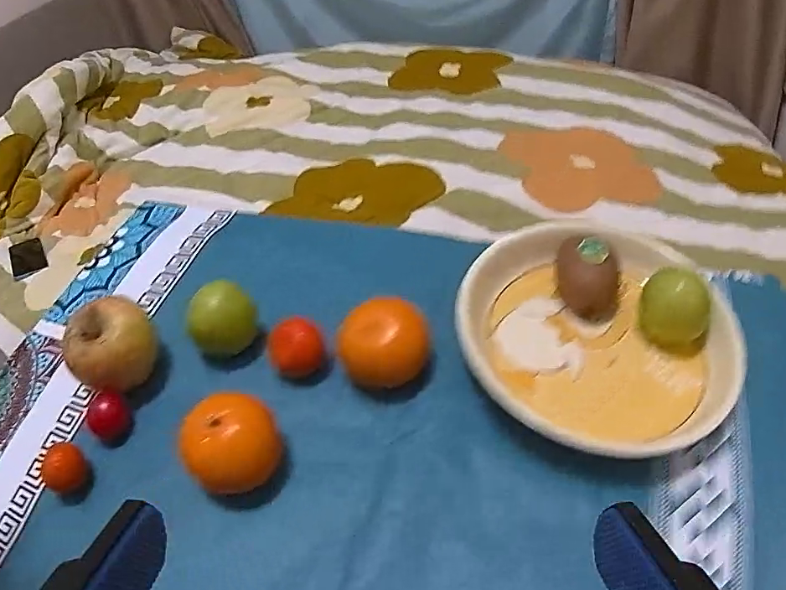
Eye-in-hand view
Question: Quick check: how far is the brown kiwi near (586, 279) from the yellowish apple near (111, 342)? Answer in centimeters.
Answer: 32.5

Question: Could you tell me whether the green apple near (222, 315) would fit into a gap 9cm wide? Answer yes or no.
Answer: yes

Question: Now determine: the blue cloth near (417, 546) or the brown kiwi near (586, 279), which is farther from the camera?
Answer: brown kiwi

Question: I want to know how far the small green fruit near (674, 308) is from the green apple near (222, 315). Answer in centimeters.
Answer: 30.1

